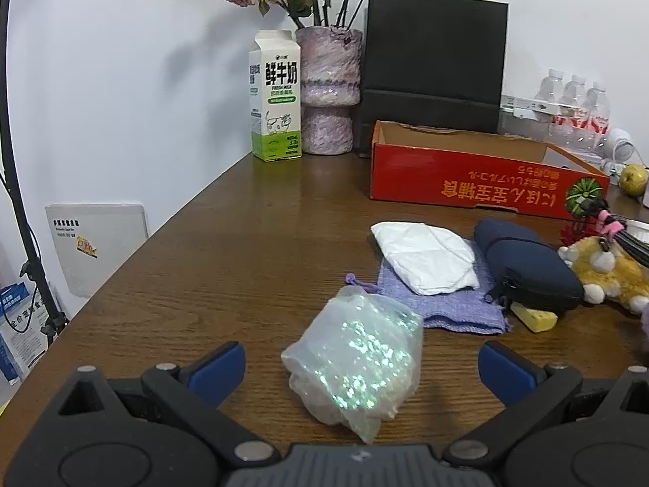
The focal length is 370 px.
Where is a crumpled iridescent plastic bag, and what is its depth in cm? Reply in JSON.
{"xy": [360, 349], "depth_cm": 14.5}
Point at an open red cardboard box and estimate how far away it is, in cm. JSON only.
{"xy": [463, 172], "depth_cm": 42.1}
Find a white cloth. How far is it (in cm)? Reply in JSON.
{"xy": [426, 258], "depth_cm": 28.9}
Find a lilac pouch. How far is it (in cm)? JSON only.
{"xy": [443, 305], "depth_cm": 24.6}
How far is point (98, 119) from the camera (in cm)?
72.2
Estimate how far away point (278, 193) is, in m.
0.462
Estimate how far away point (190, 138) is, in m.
0.754
